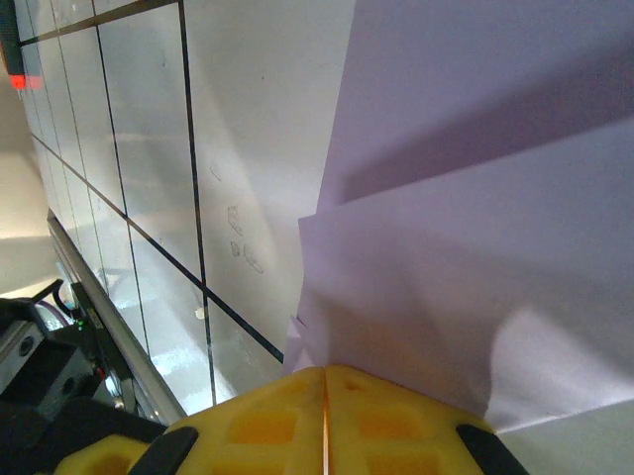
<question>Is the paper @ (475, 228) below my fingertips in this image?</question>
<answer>No.</answer>
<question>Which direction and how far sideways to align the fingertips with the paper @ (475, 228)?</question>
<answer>0.9 inches right.</answer>
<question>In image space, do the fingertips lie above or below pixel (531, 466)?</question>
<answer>Above.</answer>
